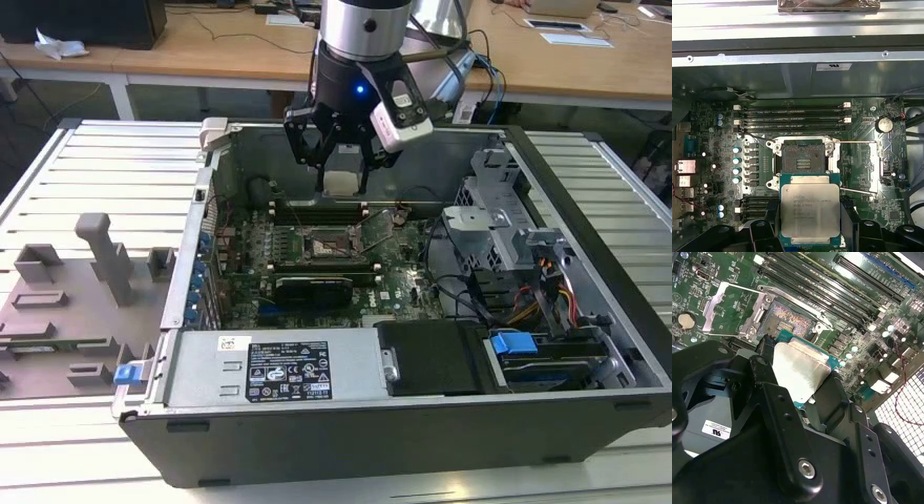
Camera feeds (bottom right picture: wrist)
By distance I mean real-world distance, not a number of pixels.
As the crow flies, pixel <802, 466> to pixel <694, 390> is 61 mm.
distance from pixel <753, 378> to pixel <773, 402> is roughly 21 mm
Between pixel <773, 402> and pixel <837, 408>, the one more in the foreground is pixel <773, 402>.
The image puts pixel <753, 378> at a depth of 96 mm.
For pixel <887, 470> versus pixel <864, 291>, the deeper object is pixel <864, 291>.
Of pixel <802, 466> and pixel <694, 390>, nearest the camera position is pixel <802, 466>.
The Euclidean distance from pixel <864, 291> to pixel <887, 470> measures 205 mm.
